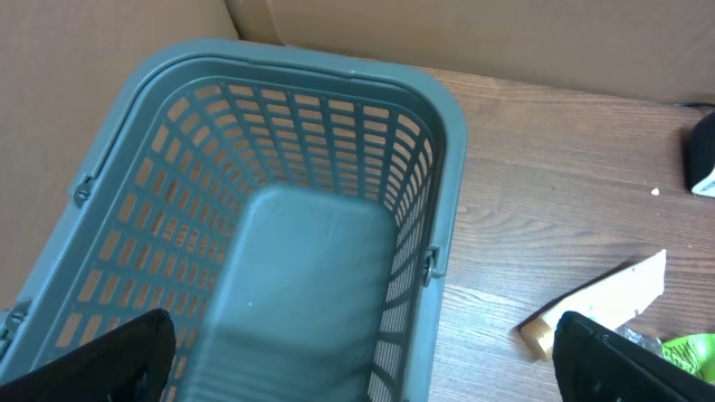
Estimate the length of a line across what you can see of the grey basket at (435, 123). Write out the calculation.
True size: about 27.4 cm
Edge pixels: (65, 211), (450, 241)
Size in the image = sqrt((450 - 65)^2 + (241 - 211)^2) = 386 px
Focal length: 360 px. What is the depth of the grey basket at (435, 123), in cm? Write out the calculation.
Distance from the camera = focal length * true size / size in the image = 360 * 27.4 / 386 = 25.6 cm
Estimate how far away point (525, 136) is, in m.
0.598
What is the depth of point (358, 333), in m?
0.477
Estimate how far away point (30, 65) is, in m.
0.372
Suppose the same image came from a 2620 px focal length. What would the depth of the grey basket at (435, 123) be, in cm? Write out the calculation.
Distance from the camera = focal length * true size / size in the image = 2620 * 27.4 / 386 = 186.0 cm
